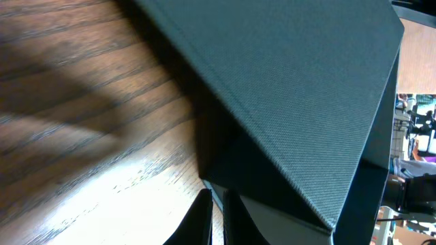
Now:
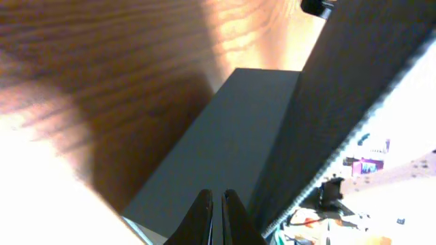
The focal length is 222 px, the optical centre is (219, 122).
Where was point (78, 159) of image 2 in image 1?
[184, 136]
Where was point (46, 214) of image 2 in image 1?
[155, 194]
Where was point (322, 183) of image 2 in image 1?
[409, 180]
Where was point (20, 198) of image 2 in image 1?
[134, 175]
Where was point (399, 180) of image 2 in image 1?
out of view
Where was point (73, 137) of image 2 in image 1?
[180, 110]
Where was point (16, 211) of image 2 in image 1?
[131, 189]
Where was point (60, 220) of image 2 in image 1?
[167, 202]
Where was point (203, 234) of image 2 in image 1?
on the gripper
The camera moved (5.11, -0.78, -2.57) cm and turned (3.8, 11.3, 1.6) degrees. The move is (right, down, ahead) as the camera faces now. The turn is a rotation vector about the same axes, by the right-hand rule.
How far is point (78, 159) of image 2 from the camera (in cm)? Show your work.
In image 1: (184, 136)
Lens distortion: small
Without the rotation = (184, 136) rotated by (-3.8, -11.3, -1.6) degrees = (137, 154)
Shift in x = 137 - 78 = 59 px
Pixels from centre = 137 - 219 = -82 px
Depth = (focal length * move right - pixels from centre * move ahead) / shift = (222 * 5.11 - (-82) * (-2.57)) / 59 = (1134.42 - 210.74) / 59 = 923.68 / 59 = 15.7 cm
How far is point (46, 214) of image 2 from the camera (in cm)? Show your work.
In image 1: (155, 194)
Lens distortion: small
Without the rotation = (155, 194) rotated by (-3.8, -11.3, -1.6) degrees = (104, 220)
Shift in x = 104 - 46 = 58 px
Pixels from centre = 104 - 219 = -115 px
Depth = (focal length * move right - pixels from centre * move ahead) / shift = (222 * 5.11 - (-115) * (-2.57)) / 58 = (1134.42 - 295.55) / 58 = 838.87 / 58 = 14.5 cm
